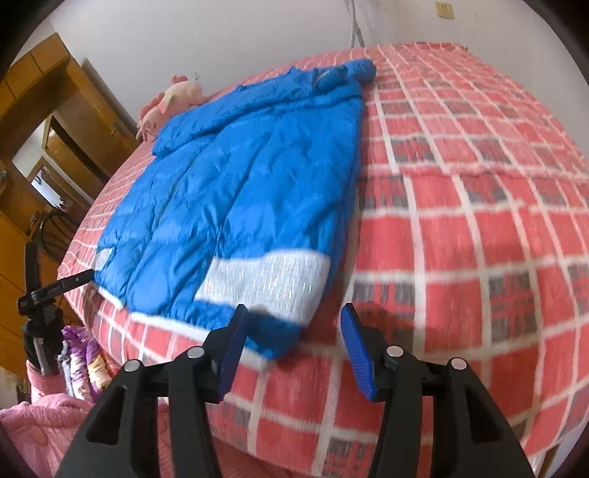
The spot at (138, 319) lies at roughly 18.7 centimeters from the camera.
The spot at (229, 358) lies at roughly 7.9 centimeters from the camera.
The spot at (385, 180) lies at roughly 17.7 centimeters from the camera.
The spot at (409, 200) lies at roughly 15.8 centimeters from the camera.
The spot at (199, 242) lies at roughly 18.2 centimeters from the camera.
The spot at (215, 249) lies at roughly 17.9 centimeters from the camera.
